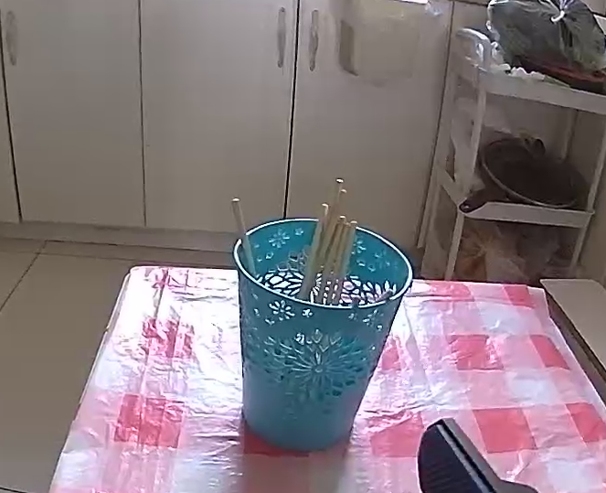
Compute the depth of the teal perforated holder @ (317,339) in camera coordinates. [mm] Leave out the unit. 385
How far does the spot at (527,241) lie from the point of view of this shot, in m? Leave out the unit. 1.32
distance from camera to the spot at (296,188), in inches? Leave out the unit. 57
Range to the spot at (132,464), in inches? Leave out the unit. 16
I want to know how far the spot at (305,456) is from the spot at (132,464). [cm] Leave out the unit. 14
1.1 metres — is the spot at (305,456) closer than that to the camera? yes
